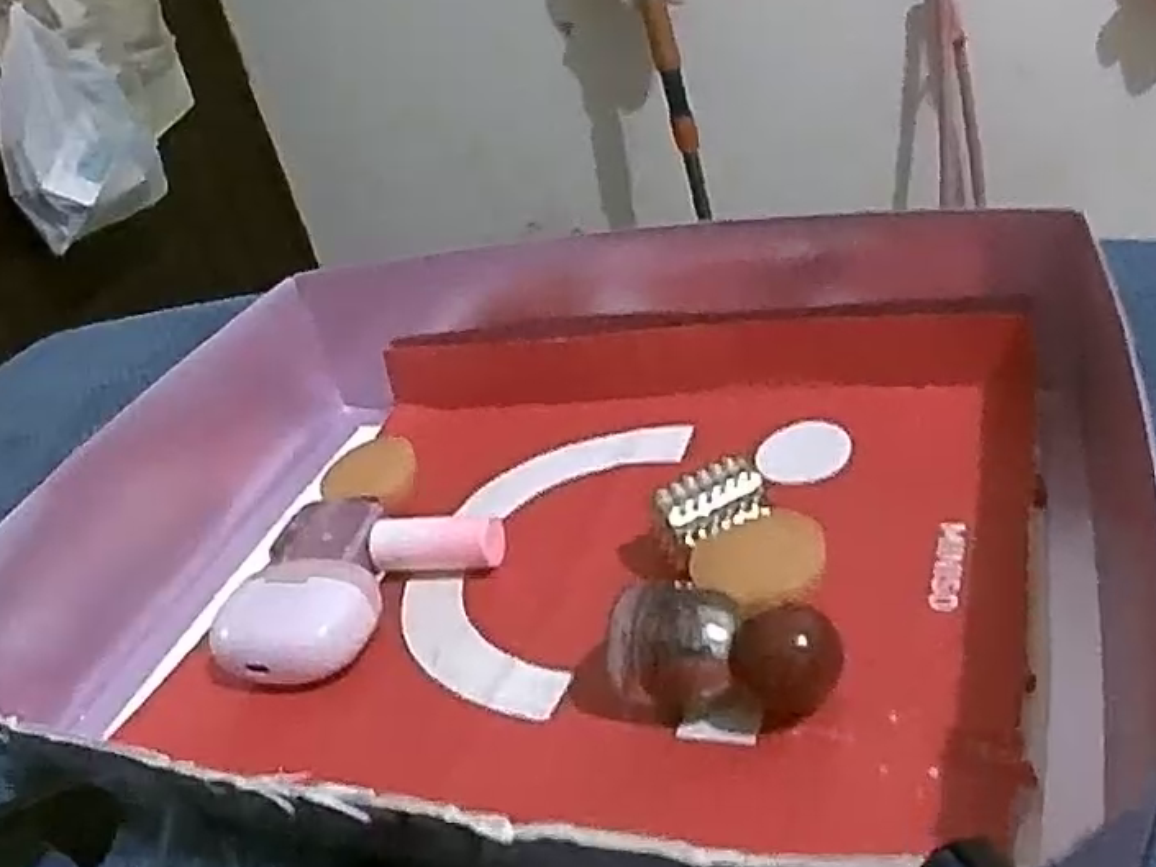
Which direction of camera yaw, right or left, would take the brown ball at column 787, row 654 farther from the middle of the image?
A: right
B: left
B
If this image were split down the middle into two tiles, which tile would lack the brown ball, left or right?
A: left
B: right
A
